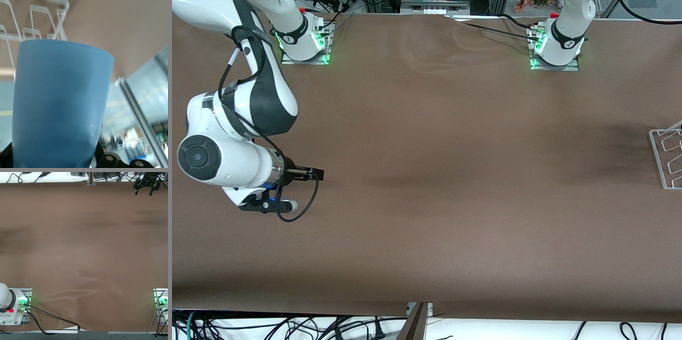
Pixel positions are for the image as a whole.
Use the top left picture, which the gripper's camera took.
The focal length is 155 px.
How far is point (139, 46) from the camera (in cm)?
62.9
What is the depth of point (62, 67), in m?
0.084
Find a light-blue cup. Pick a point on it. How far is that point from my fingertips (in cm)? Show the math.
Where the fingertips would meet: at (56, 140), depth ≈ 16.4 cm
Light-blue cup: at (61, 108), depth ≈ 8.9 cm
Forward = object depth - fingertip depth = 8.9 - 16.4 = -7.5 cm
Right of the fingertips ≈ 0.8 cm
Down from the fingertips ≈ -4.7 cm
Straight-line distance = sqrt(forward^2 + right^2 + down^2) = sqrt((-7.5)^2 + 0.8^2 + (-4.7)^2) = 8.9 cm
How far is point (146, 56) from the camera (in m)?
0.710
